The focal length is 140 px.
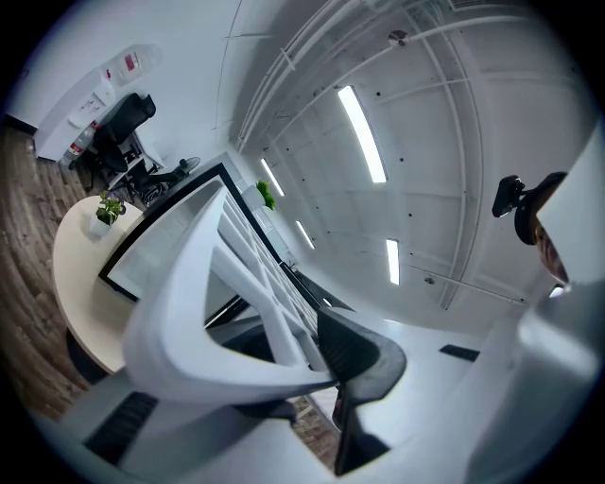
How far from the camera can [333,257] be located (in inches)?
232.80

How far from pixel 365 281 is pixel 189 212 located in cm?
471.6

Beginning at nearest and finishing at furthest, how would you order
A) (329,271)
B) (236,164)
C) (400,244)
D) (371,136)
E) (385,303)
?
(371,136) → (400,244) → (385,303) → (236,164) → (329,271)

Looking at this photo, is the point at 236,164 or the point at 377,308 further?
the point at 236,164

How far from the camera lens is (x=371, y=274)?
444.3 cm

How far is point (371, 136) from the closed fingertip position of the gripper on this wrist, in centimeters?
183.9

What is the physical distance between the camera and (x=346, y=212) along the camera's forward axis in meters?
3.79

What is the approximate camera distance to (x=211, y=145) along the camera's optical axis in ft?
10.13

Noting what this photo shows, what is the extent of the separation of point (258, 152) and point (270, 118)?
65.58 inches

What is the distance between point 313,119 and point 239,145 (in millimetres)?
2398

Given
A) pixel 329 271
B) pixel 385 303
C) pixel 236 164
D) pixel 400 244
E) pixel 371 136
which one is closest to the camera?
pixel 371 136

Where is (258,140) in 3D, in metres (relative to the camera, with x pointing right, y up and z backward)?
(-1.450, 3.295, -3.979)

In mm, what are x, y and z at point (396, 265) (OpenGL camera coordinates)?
(1685, -436, -2283)

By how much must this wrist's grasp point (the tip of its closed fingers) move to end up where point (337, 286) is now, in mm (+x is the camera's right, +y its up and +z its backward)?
(1154, -1519, -4560)

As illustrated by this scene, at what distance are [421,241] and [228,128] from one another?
529.7 centimetres

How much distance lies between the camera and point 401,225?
8.736ft

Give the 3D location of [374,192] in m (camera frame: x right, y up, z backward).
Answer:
(1.491, 1.013, -2.693)

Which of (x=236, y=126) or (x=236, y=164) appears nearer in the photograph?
(x=236, y=126)

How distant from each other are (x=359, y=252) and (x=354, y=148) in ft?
10.37

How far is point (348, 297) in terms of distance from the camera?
13.586 feet

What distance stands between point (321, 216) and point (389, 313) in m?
3.61

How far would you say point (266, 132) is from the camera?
3642 mm

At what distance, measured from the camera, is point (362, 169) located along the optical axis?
2566 millimetres

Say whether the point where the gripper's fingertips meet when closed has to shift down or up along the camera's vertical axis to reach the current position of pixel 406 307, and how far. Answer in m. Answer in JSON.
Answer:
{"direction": "down", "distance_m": 1.712}

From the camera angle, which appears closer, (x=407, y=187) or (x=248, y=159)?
(x=407, y=187)

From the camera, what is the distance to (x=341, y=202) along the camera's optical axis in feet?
12.07

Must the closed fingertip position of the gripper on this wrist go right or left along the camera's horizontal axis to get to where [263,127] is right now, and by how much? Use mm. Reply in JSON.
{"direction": "left", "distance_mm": 1095}
